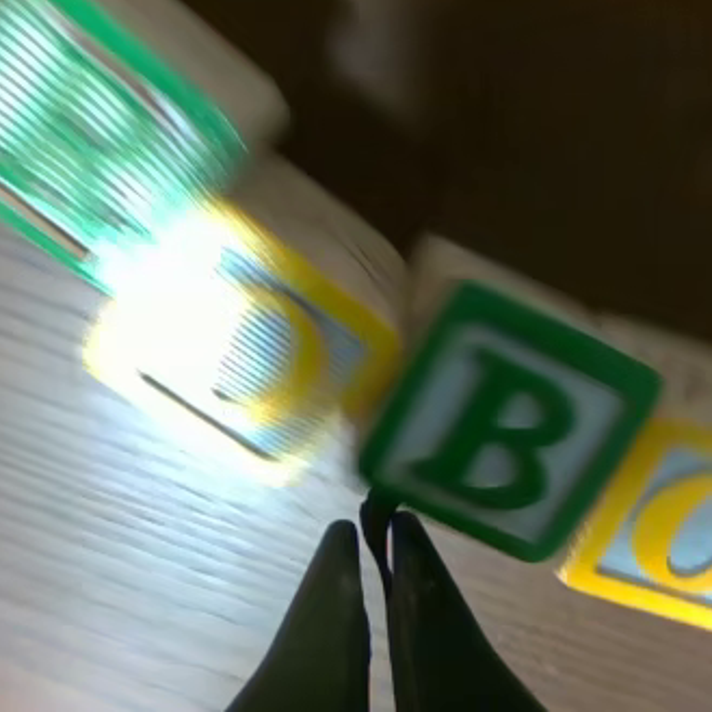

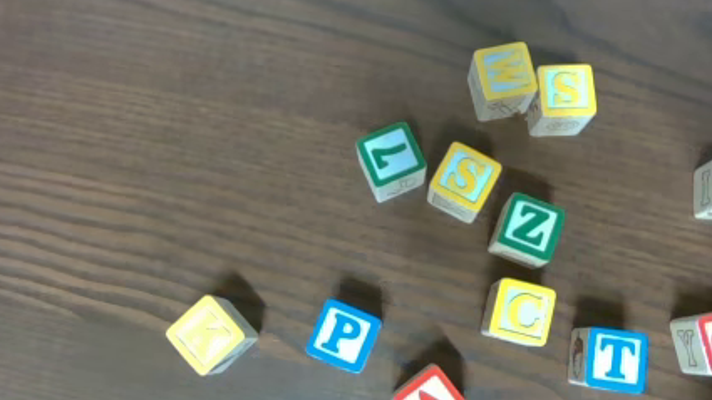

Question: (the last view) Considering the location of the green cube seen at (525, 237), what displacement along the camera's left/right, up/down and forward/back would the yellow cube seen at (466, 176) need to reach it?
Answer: right 3.0 cm, down 3.2 cm, back 0.5 cm

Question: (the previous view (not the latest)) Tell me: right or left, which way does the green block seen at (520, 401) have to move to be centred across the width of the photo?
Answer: left

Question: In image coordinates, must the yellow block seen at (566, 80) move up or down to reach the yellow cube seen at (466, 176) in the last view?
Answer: down

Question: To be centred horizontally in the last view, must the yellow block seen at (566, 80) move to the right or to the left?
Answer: left

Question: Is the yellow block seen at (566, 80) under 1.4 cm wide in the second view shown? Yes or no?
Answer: no

